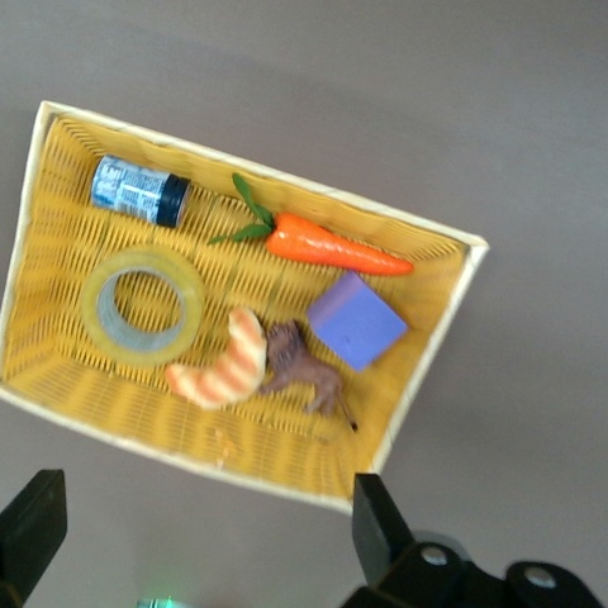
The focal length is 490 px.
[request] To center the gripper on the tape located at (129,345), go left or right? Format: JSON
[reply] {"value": "left"}
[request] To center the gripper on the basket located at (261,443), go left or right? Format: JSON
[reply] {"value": "right"}
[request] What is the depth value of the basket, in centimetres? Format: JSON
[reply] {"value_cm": 51.0}
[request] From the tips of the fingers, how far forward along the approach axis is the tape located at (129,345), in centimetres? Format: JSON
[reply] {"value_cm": 31.0}
